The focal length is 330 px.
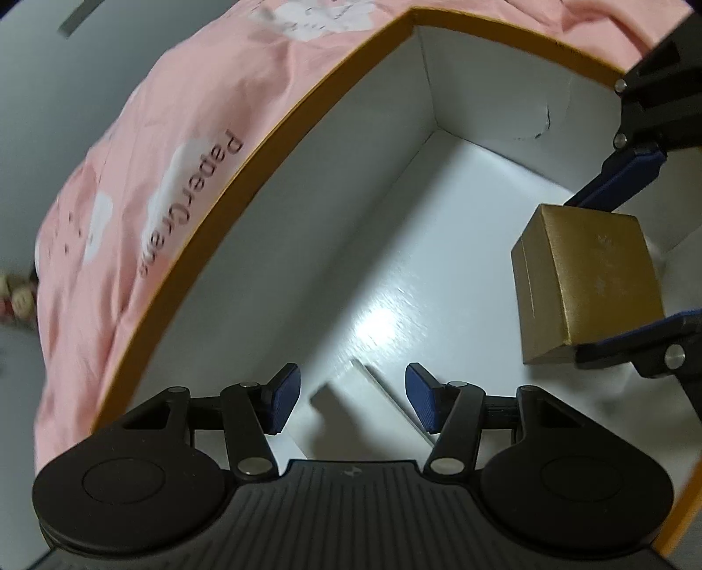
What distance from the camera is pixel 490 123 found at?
0.184 metres

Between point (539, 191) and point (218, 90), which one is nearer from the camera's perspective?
point (539, 191)

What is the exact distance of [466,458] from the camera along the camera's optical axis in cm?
6.1

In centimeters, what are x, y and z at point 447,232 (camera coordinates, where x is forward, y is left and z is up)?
(21.0, -6.4, 4.0)

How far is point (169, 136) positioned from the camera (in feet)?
0.932

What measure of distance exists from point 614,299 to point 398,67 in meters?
0.169

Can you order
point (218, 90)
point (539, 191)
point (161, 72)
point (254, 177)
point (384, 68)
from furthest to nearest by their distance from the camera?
point (161, 72) > point (218, 90) > point (539, 191) > point (384, 68) > point (254, 177)

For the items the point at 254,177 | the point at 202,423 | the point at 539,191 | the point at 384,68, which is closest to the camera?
the point at 202,423

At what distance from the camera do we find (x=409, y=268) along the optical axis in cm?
21.1

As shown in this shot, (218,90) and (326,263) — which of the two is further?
(218,90)

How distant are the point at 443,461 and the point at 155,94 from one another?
0.462m

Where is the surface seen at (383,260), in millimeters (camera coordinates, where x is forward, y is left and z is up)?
(218, -21, 21)

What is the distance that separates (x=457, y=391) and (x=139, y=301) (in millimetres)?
319

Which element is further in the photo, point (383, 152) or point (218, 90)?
point (218, 90)

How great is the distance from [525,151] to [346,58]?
132 mm

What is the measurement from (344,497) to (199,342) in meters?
0.134

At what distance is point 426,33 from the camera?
14.5 centimetres

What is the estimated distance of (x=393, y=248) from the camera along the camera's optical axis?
21.8 cm

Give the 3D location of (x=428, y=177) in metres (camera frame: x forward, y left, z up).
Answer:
(0.225, -0.056, 0.084)

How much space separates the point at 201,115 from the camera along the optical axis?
0.901 ft

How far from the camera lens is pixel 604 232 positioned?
0.330 feet

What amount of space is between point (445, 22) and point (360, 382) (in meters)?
0.213

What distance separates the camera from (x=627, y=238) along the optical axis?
0.097 meters
